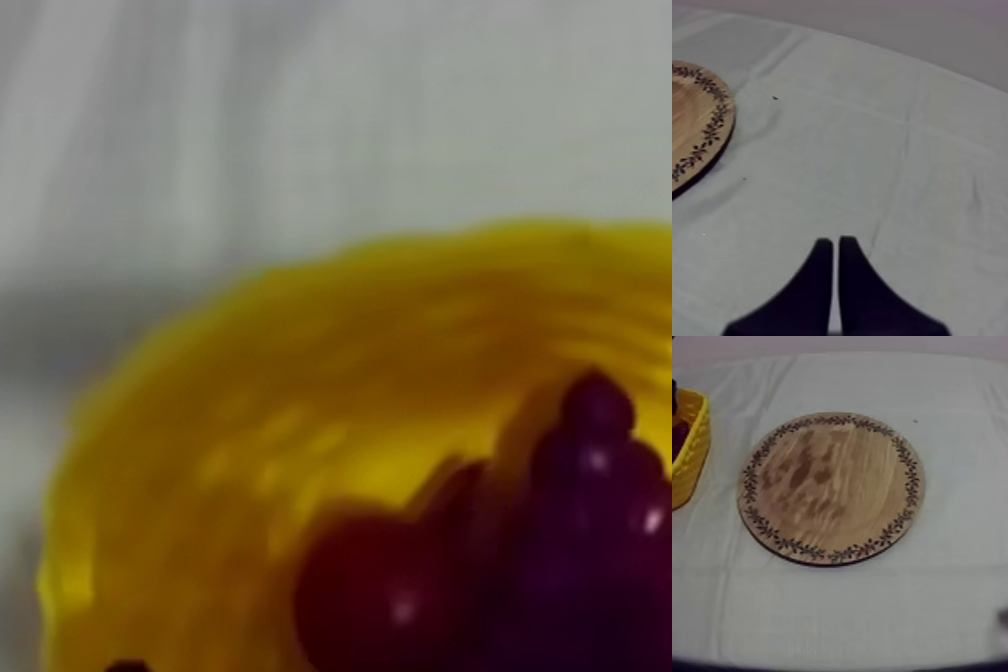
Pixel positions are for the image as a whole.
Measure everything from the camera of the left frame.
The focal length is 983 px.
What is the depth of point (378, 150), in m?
0.279
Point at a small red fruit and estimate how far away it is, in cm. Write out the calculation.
Pixel: (378, 607)
Opposite edges: (294, 606), (489, 578)
Size in pixels = √((489 − 294)² + (606 − 578)²) = 197 px
Actual size ≈ 4.6 cm
Depth = focal length × actual size ÷ size in pixels = 983 × 4.6 ÷ 197 = 23.0 cm
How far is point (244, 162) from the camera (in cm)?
28.4
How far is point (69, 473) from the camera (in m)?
0.167
